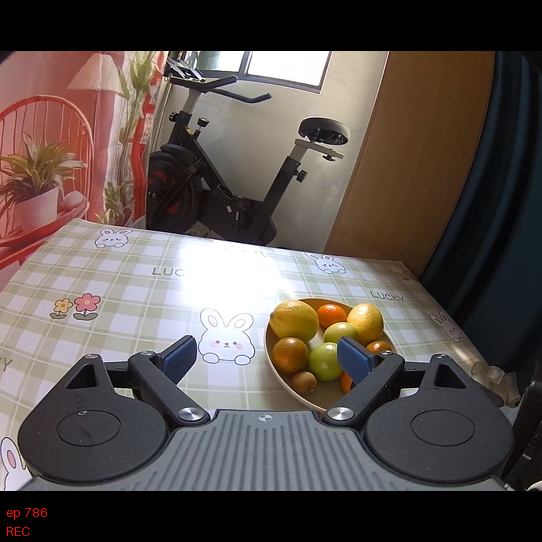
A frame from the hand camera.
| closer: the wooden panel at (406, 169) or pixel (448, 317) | pixel (448, 317) |
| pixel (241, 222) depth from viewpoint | 110.2 centimetres |
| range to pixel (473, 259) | 48.8 centimetres |
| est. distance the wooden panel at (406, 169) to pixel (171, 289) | 61.3 centimetres |
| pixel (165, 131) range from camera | 120.9 centimetres |
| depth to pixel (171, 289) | 35.5 centimetres |
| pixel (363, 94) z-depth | 90.6 centimetres |
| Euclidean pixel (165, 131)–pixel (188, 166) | 44.8 centimetres |
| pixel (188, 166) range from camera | 104.1 centimetres |
